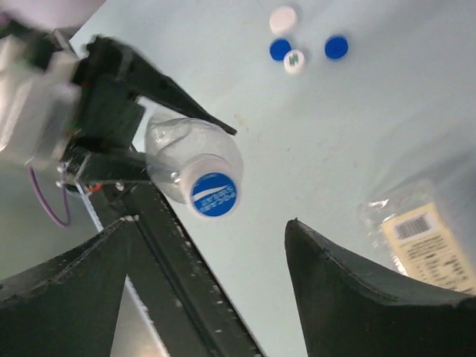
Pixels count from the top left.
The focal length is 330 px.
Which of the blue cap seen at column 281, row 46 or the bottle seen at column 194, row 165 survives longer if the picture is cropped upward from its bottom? the blue cap
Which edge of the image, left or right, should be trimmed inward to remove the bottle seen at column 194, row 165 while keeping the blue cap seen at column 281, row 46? left
